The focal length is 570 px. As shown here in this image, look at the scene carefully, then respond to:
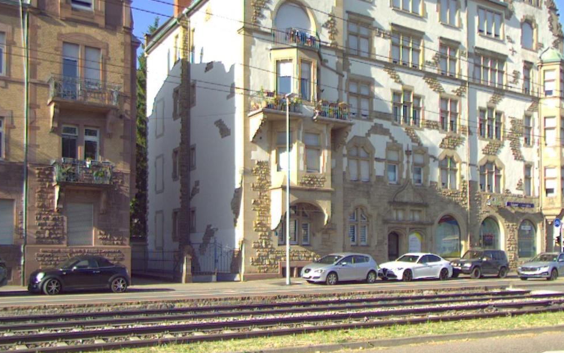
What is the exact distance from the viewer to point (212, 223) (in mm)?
31685

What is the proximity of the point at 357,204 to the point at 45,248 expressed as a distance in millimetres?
18178

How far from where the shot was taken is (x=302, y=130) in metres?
30.9

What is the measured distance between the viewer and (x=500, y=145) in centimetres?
4178

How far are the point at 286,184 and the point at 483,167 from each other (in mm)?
17748

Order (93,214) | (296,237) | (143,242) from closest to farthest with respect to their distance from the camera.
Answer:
(93,214)
(296,237)
(143,242)

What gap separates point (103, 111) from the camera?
84.3ft

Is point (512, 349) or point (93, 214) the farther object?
point (93, 214)

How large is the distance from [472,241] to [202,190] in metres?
16.4

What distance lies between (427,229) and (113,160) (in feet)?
68.0

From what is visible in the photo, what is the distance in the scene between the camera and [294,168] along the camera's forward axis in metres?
30.1

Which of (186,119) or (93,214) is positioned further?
(186,119)

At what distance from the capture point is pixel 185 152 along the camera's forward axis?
35.1 m

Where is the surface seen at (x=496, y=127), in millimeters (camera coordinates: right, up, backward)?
(15332, 3232, -41943)

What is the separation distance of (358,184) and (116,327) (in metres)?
25.3

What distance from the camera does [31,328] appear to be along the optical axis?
9183 millimetres

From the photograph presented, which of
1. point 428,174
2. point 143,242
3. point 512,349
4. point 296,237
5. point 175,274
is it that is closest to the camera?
point 512,349

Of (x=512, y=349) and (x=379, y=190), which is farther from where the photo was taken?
(x=379, y=190)

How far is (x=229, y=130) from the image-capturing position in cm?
3056

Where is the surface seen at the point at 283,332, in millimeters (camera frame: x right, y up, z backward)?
(19, -2380, -8842)

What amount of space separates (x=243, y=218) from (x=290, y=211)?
3.05 meters

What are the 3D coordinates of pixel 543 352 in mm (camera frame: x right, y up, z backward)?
(3483, -2264, -7543)

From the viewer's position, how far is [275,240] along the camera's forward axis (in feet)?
99.3
